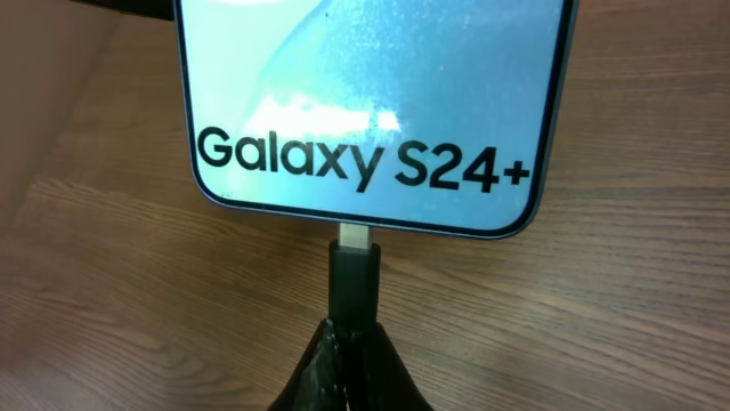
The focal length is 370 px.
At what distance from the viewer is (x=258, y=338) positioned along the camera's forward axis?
394 millimetres

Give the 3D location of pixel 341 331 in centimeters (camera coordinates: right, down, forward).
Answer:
(-0.5, 2.9, 8.3)

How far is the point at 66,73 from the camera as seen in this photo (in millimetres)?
696

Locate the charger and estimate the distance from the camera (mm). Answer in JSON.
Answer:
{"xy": [355, 280], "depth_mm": 85}

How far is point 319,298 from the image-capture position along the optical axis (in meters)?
0.38

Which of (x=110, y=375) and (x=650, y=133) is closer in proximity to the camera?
(x=650, y=133)

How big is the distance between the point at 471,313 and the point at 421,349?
5.5 cm

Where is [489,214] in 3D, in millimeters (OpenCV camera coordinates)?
(25, 2, 71)

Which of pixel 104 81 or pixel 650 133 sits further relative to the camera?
pixel 104 81

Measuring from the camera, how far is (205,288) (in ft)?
1.45

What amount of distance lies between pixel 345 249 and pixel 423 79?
0.133ft

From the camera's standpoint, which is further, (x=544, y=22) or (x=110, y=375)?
(x=110, y=375)

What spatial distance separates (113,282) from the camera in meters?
0.50

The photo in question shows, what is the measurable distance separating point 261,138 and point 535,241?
1.014ft

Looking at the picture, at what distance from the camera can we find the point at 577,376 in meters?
0.28

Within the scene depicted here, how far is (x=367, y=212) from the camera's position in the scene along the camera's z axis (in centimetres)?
7.6

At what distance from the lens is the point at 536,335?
0.30 metres

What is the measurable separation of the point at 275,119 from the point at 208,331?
41.3cm
